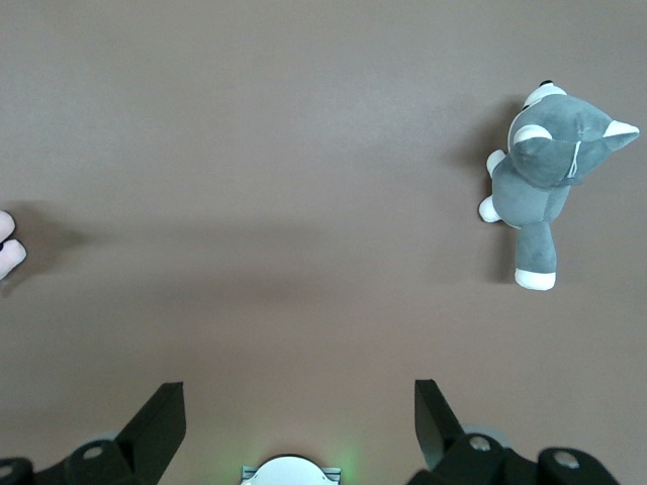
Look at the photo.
(1) So how far away from us is the spot at pixel (473, 190) in this picture? Tell me briefly.
Solution: Roughly 62.4 centimetres.
(2) Where along the depth axis is the grey husky plush at pixel (547, 182), counting from the camera? Tell me briefly.
Solution: Roughly 50.0 centimetres.
(3) Camera-to-spot at pixel (17, 51) range? Tell me briefly.
Solution: Maybe 58.2 centimetres.
(4) Please tell me the depth of the spot at pixel (139, 241) as seen from the camera. Tell me briefly.
Solution: 64.1 centimetres or so.
(5) How far off is the spot at pixel (597, 214) from the grey husky plush at pixel (547, 182)? Tell me briefly.
Solution: approx 20.5 centimetres
(6) How far away from the viewer does the spot at pixel (560, 340) sit? Tell me briefly.
Solution: Approximately 67.2 centimetres.
